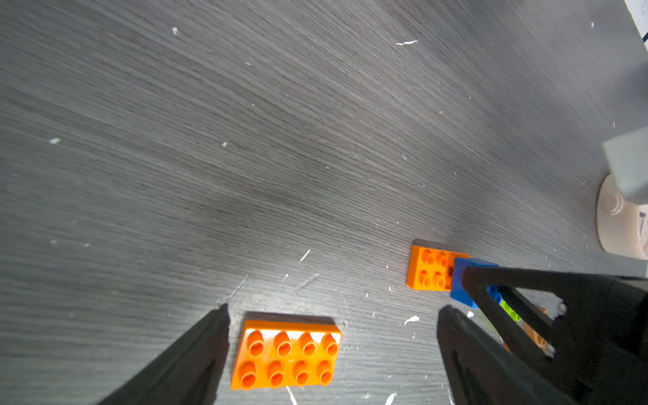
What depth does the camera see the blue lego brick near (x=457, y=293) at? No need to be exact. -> ~0.18m
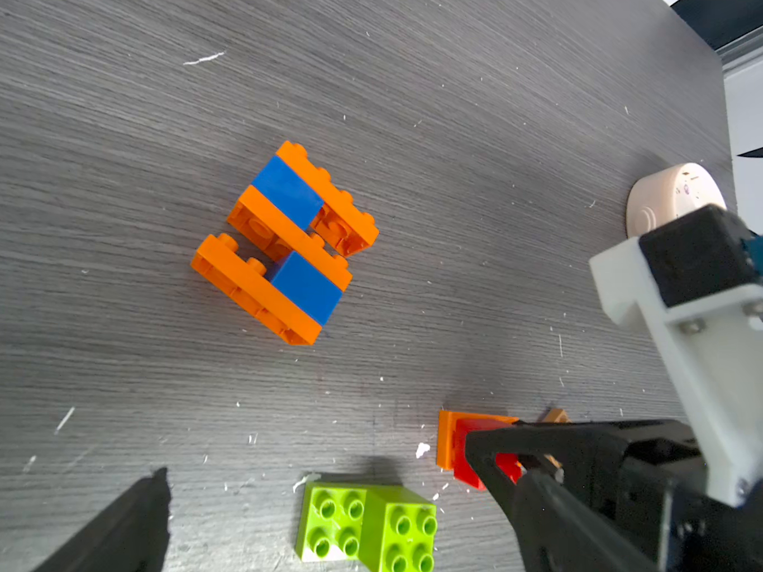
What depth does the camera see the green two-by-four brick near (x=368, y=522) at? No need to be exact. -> ~0.19m
